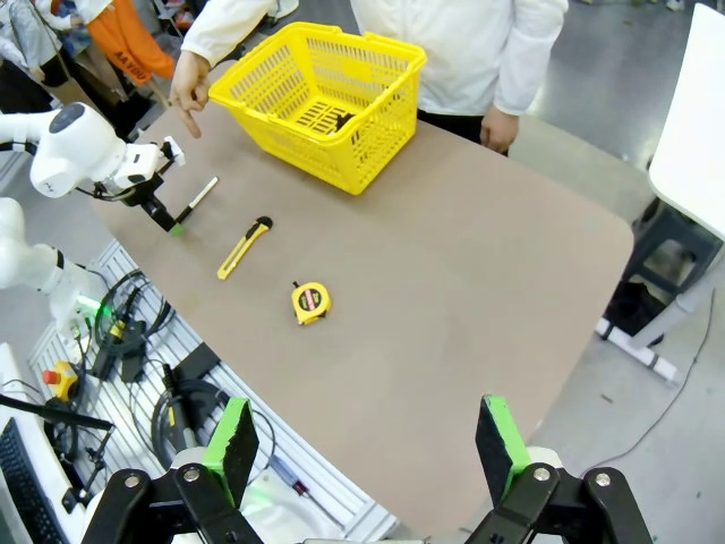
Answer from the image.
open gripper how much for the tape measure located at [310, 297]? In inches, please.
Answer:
2.4
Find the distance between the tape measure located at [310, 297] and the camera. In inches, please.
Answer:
25.5
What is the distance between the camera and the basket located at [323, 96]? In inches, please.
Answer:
34.2
